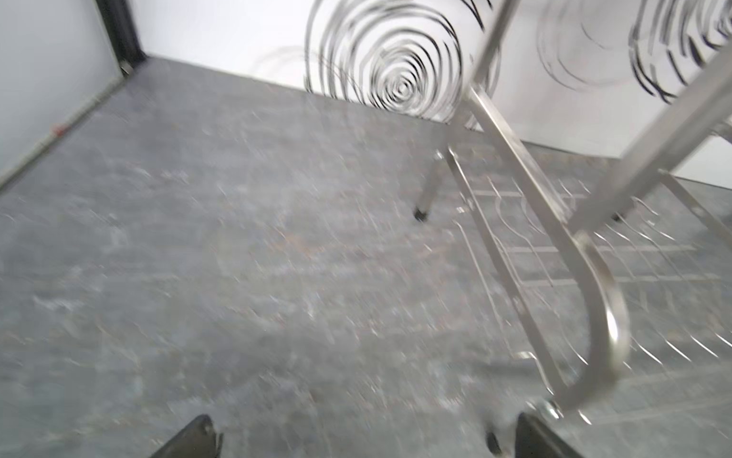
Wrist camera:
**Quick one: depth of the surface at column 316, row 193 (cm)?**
37.6

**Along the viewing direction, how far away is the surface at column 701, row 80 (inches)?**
4.8

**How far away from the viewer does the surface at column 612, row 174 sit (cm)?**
15.5

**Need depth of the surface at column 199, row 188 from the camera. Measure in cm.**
34.6

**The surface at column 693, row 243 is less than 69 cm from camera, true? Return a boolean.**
True

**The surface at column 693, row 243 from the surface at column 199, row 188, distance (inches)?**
26.2

